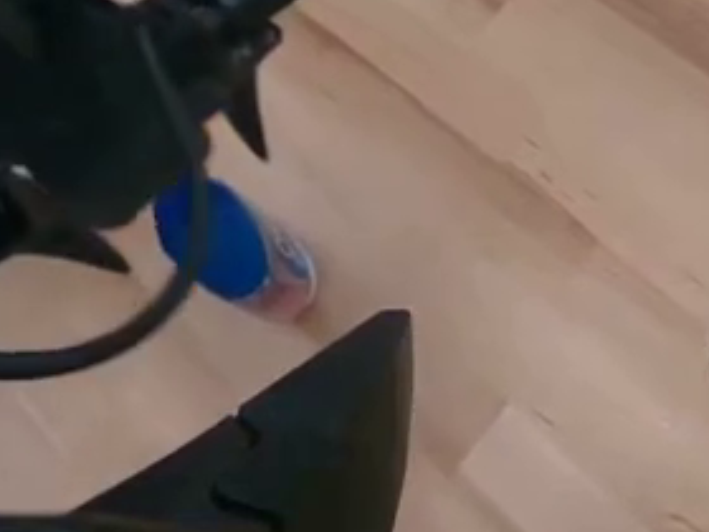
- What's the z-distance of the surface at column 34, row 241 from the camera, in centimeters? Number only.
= 32.0
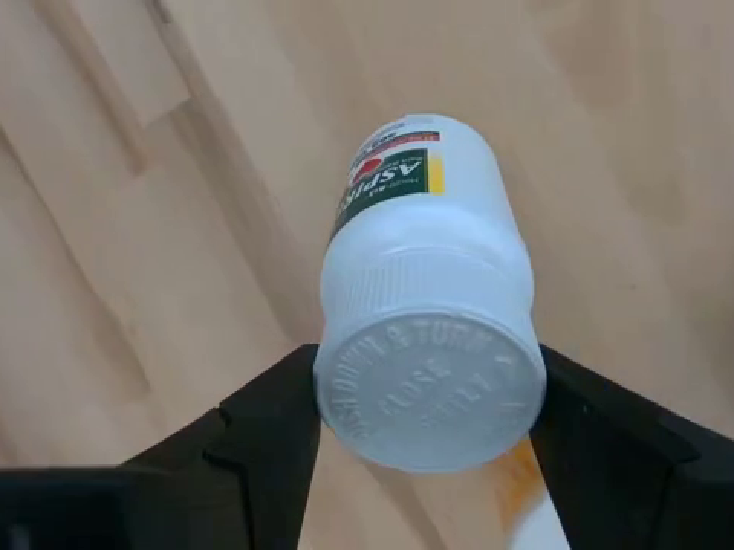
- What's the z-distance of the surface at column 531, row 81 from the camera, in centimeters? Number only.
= 17.7
